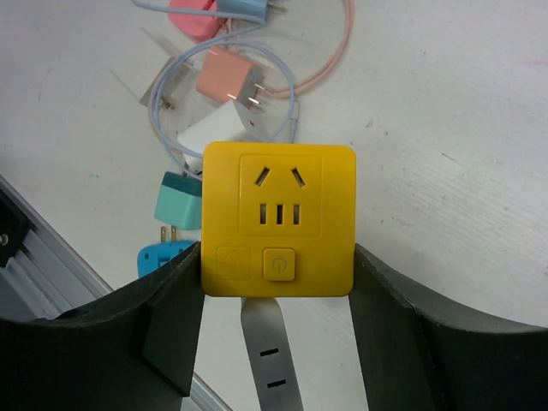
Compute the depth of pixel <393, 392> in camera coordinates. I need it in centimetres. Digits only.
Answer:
8.7
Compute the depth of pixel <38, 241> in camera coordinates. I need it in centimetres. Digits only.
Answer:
38.9
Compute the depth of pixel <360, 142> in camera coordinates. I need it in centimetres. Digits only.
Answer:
26.7
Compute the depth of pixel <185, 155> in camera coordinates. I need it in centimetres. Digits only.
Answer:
26.1
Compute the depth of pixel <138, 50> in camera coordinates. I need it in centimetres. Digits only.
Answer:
32.0
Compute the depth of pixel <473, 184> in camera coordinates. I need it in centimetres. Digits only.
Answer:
23.6
